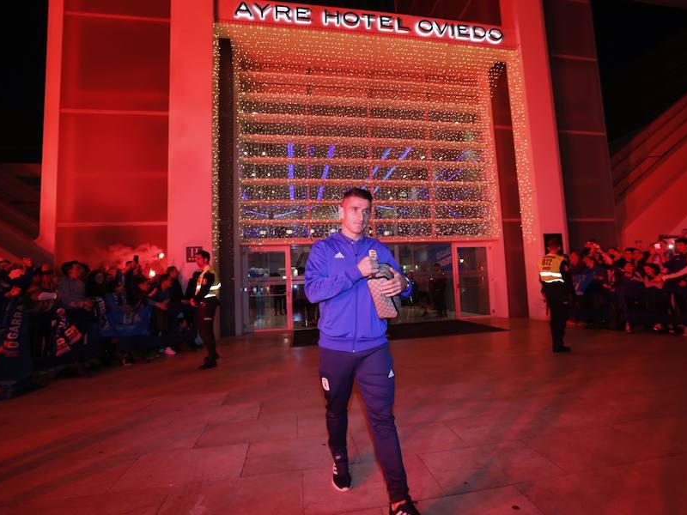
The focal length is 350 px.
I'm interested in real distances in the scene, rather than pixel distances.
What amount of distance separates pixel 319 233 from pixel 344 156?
2.33m

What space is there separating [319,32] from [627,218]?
10.3 metres

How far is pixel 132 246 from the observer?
306 inches

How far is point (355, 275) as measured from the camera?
1.74 meters

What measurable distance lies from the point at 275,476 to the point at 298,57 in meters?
9.97

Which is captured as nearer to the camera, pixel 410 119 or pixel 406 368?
pixel 406 368

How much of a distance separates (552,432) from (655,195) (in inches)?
455

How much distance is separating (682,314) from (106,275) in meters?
10.5

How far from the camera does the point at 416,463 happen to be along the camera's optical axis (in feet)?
7.53

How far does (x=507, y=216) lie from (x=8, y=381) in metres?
10.6

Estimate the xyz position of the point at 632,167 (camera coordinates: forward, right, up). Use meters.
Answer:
(12.50, 10.62, 3.29)

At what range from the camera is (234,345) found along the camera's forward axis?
7.17 m

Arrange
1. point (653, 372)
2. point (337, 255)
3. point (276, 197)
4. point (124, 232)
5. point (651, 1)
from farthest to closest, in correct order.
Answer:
1. point (651, 1)
2. point (276, 197)
3. point (124, 232)
4. point (653, 372)
5. point (337, 255)

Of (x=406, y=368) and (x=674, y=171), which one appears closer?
(x=406, y=368)

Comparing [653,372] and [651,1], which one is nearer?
[653,372]

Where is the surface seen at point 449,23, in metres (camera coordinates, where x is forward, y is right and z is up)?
(9.41, 2.89, 6.34)

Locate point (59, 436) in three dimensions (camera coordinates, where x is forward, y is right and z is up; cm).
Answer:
(306, -240, -152)

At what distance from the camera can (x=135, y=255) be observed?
7.68 metres

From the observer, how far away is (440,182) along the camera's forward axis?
10004 millimetres

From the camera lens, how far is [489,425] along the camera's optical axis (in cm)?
284

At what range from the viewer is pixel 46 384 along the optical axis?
16.1ft

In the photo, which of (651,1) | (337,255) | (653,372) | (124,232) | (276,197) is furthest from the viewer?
(651,1)

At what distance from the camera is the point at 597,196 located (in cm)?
946
